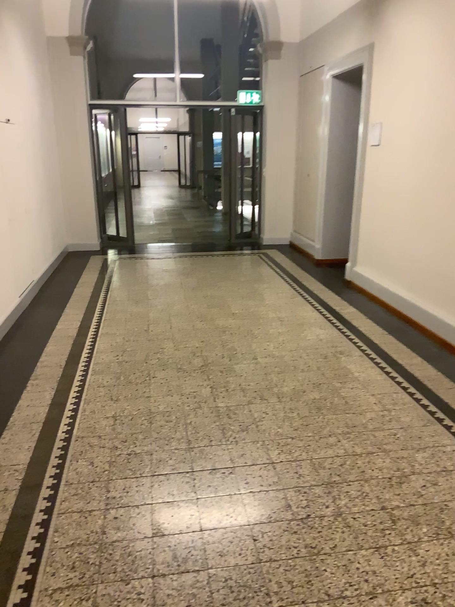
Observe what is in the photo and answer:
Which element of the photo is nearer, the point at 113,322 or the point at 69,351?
the point at 69,351

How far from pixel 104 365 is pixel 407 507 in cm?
225

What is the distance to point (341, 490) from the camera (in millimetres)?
2295

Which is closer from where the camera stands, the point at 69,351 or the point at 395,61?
the point at 69,351

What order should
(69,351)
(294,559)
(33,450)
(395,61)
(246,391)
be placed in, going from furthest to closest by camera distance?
1. (395,61)
2. (69,351)
3. (246,391)
4. (33,450)
5. (294,559)

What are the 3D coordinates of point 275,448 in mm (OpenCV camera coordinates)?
(254, 793, 2635)

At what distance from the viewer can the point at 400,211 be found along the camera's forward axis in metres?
4.47

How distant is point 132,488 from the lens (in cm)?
231

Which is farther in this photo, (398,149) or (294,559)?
(398,149)

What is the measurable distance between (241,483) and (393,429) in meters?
0.98

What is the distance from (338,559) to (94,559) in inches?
36.6

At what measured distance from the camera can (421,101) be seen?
4.14 metres

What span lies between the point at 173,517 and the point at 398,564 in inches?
35.7

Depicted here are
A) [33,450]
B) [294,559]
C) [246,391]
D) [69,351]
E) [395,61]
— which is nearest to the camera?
[294,559]

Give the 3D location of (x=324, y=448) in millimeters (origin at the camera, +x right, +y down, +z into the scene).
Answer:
(514, 793, 2633)

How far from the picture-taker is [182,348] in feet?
12.9

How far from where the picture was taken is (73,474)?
2.42m

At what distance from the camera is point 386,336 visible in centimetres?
417

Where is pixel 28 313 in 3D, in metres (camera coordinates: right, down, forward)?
(-1.84, 0.15, 4.67)

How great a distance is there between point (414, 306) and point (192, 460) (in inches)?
106

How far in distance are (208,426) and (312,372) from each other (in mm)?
1019

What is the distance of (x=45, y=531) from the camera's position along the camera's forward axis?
2.06 m

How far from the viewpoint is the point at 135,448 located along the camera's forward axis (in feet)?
8.59
